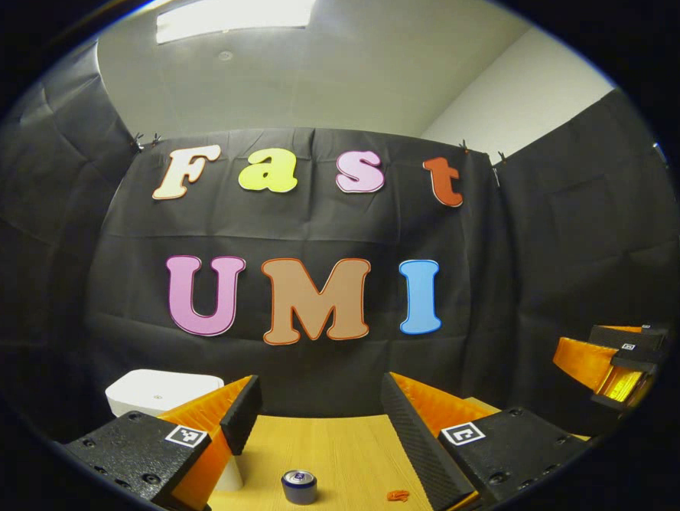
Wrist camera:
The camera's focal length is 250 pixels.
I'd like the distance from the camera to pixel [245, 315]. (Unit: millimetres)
That's 675 mm.

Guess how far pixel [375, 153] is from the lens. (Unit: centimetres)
Roughly 88.6 cm from the viewpoint.

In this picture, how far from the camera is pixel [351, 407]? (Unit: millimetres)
It's about 649 mm away.

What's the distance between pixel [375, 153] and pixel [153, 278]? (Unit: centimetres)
Just about 99.8 cm.

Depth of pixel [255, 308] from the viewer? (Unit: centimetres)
Maybe 68.2 cm.

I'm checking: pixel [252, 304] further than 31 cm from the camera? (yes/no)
Yes.

